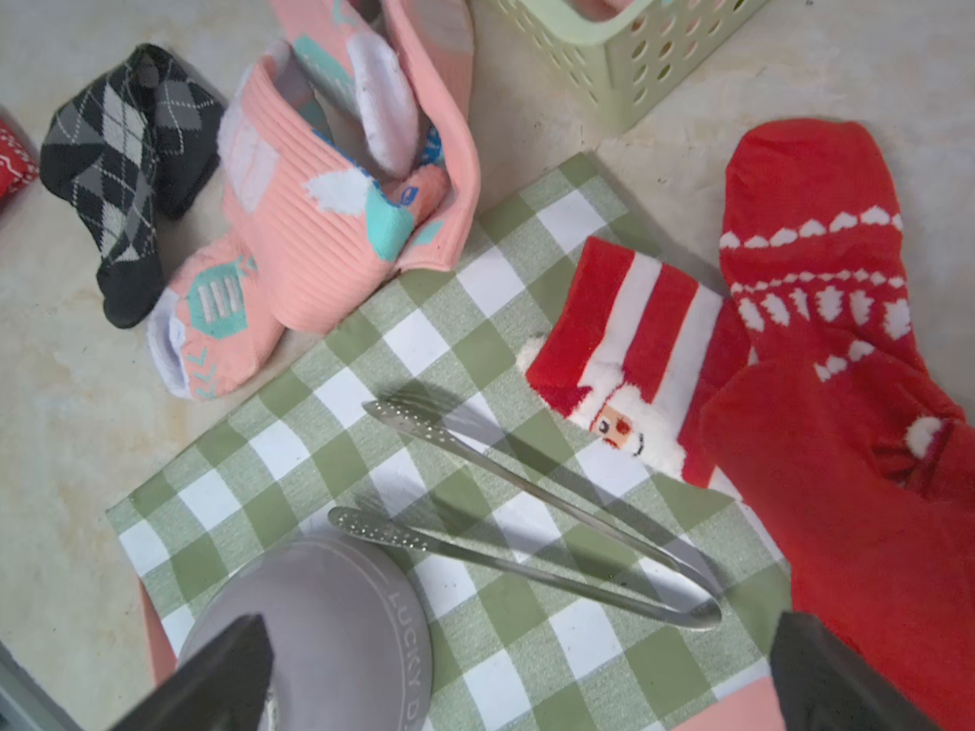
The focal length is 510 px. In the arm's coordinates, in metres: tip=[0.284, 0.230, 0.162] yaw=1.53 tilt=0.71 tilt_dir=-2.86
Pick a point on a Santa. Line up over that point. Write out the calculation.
Santa: pixel (636, 335)
Spot straight below the gripper: (609, 527)
Offset right in the picture ≈ 0.015 m
Offset up in the picture ≈ 0.074 m
Picture right, in the arm's axes = (cos(yaw), sin(yaw)) = (cos(1.53), sin(1.53)) = (0.041, 0.999)
Picture up, in the arm's axes = (-sin(yaw), cos(yaw)) = (-0.999, 0.041)
Move = offset right · picture right + offset up · picture up = 0.015 · (0.041, 0.999) + 0.074 · (-0.999, 0.041) = (-0.073, 0.018) m
Goal = tip + move = (0.284, 0.230) + (-0.073, 0.018) = (0.211, 0.248) m
Distance to move = √((-0.073)² + 0.018²) = 0.075 m
Lined up to begin with (within 0.02 m)? 0.075 ≥ 0.02, so no
